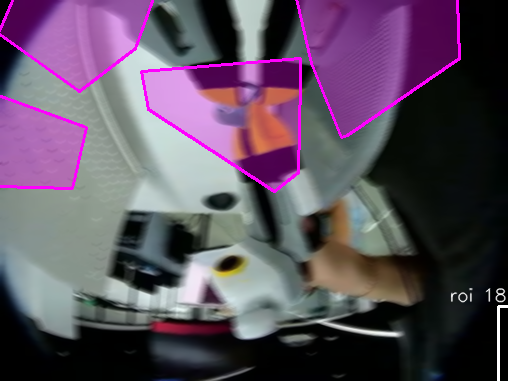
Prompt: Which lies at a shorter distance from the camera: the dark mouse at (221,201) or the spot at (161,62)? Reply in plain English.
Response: Closer: the spot at (161,62)

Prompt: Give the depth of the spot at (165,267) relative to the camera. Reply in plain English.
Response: 219.8cm from the camera.

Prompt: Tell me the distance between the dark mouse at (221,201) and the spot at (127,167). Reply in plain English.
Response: I get 29.9cm.

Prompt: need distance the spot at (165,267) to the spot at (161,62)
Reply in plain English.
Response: approx 279.3cm

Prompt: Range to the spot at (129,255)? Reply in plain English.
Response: Depth: 177.1cm.

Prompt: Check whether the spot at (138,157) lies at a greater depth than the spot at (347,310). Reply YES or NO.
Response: NO

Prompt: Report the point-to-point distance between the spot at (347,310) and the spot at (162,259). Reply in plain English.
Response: Straight line: 568.8cm.

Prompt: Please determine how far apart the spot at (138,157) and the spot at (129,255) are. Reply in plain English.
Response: 224.4cm

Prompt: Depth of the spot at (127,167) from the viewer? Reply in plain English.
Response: Close to 37.4cm.

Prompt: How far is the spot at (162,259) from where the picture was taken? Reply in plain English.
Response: Roughly 217.3cm.

